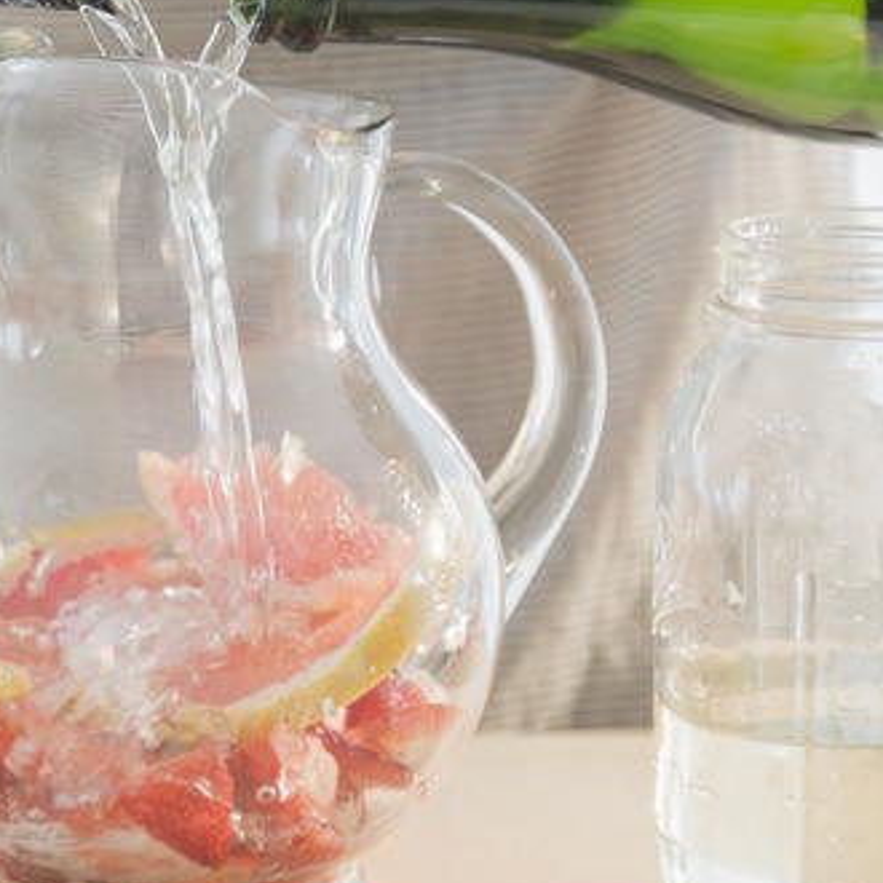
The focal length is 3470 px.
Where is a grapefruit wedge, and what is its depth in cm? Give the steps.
Pixel: (301, 600)
Edges: (255, 453), (330, 713)
Size in the image = sqrt((330 - 255)^2 + (713 - 453)^2) = 271 px
True size ≈ 6.4 cm
Distance from the camera = focal length * true size / size in the image = 3470 * 6.4 / 271 = 81.9 cm
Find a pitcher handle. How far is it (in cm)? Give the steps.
Pixel: (560, 357)
Edges: (485, 175), (517, 603)
Size in the image = sqrt((517 - 485)^2 + (603 - 175)^2) = 429 px
True size ≈ 11.0 cm
Distance from the camera = focal length * true size / size in the image = 3470 * 11.0 / 429 = 89.0 cm
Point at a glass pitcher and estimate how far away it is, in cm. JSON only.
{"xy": [172, 493], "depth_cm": 83.0}
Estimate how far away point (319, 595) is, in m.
0.826
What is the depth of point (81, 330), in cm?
83.8
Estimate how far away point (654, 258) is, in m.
1.166
